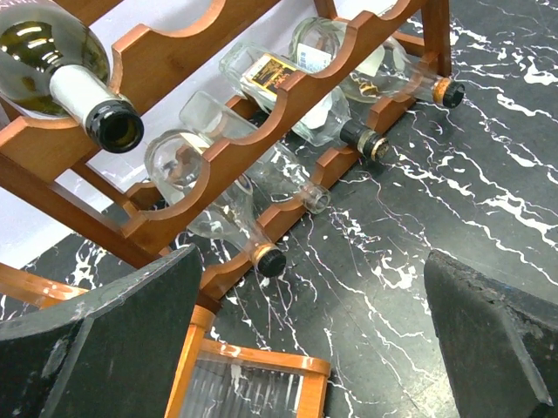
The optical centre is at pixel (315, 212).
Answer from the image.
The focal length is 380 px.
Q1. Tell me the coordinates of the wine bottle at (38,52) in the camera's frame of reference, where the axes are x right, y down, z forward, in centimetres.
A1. -18.0, -10.4, 24.2

